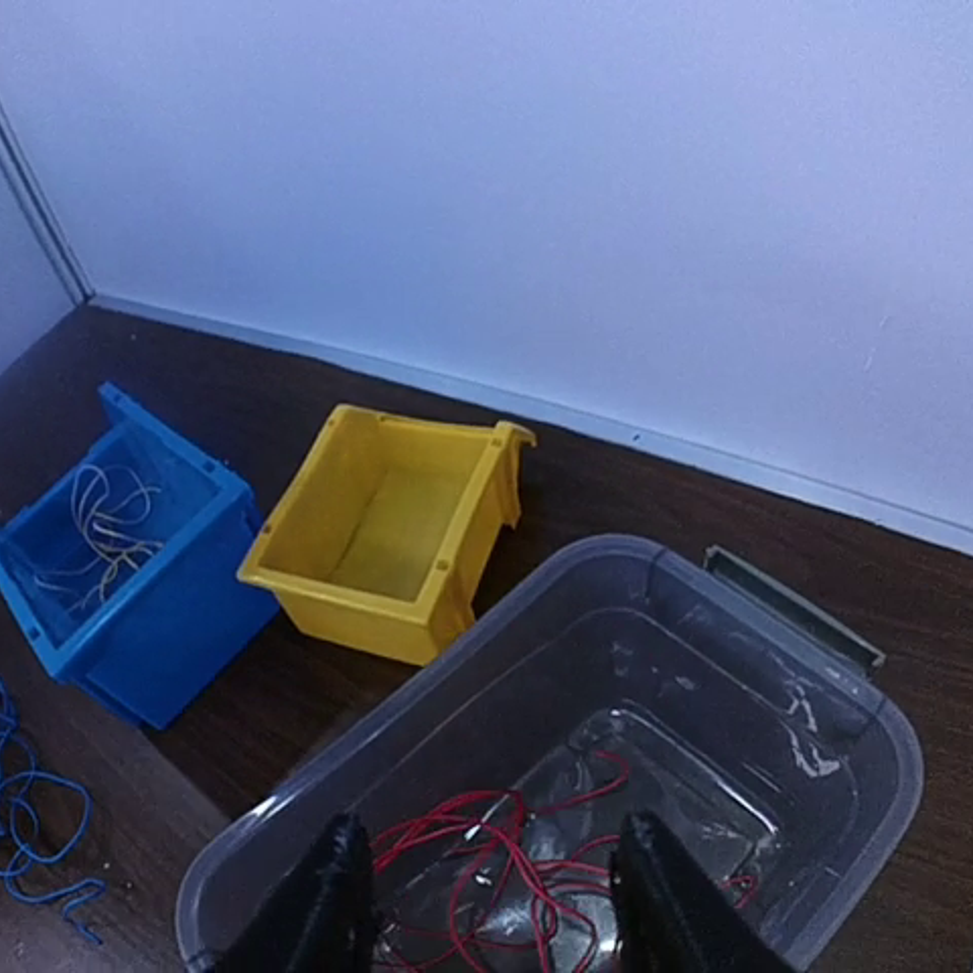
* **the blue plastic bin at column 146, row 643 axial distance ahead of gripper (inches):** 9
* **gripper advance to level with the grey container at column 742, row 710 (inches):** 6
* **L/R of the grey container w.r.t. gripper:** right
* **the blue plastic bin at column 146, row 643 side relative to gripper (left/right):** left
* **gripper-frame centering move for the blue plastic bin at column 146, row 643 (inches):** left 8, down 5
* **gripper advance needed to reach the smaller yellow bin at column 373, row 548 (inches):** 13
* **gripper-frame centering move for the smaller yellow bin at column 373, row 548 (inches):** left 3, down 5
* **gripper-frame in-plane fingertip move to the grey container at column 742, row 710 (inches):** right 4, down 4
